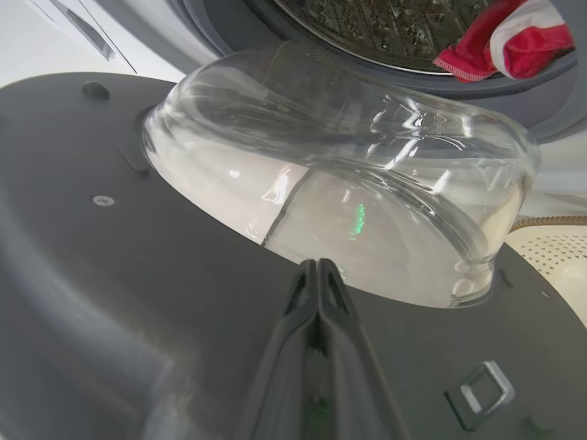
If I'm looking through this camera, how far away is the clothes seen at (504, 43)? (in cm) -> I'd estimate 24.5cm.
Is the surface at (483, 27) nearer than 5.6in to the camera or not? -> No
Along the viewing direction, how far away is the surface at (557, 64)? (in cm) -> It's roughly 23.2cm from the lens.
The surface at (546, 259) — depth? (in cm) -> Roughly 44.9cm.
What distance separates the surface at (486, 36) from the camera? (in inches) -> Roughly 11.0in from the viewpoint.
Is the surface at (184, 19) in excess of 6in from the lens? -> Yes
